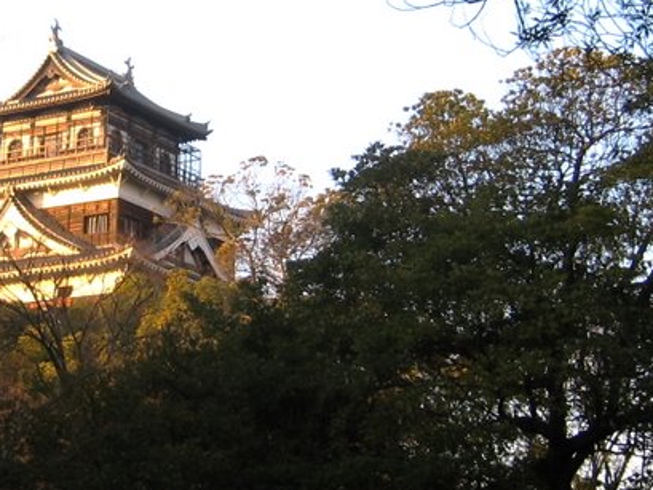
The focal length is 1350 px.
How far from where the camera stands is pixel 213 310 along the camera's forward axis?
520 inches

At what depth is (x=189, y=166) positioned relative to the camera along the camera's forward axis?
1621 inches

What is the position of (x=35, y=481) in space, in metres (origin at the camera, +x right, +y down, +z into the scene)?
(-2.47, 2.02, 11.37)

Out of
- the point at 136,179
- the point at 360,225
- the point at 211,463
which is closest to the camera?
the point at 211,463

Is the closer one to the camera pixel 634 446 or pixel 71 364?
pixel 634 446

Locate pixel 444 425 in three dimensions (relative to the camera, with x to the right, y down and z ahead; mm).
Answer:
(906, 1409, 10874)

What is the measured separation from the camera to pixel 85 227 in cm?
3635

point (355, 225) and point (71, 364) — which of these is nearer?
point (355, 225)

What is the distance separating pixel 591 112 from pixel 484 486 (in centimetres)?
376

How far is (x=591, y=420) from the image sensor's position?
11.4m

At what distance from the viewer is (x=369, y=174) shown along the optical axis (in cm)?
1325

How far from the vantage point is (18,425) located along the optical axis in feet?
40.1

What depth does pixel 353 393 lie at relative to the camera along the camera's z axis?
11.5 metres

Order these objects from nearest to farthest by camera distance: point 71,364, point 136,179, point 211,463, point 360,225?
point 211,463, point 360,225, point 71,364, point 136,179

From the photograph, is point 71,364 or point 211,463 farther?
point 71,364

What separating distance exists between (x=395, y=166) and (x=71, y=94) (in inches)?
1031

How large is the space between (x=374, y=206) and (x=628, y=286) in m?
2.46

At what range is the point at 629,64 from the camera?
780 cm

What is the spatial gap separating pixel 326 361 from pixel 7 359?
8804mm

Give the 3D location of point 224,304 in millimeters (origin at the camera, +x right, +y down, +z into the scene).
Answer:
(-1300, 748, 17124)

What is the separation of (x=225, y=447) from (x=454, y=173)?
12.1ft

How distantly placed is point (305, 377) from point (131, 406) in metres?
1.49

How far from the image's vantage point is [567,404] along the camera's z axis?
11.3 meters
